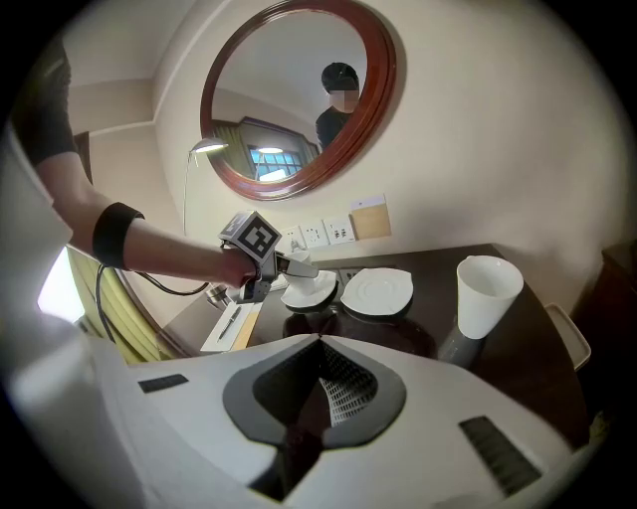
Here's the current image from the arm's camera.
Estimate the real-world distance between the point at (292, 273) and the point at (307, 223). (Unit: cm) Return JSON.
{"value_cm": 26.1}

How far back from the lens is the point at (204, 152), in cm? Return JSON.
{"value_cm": 54.6}

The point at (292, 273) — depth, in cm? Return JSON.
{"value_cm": 28.9}

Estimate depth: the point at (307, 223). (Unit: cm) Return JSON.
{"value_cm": 50.3}

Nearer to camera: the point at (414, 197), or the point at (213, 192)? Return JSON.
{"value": "point at (414, 197)"}

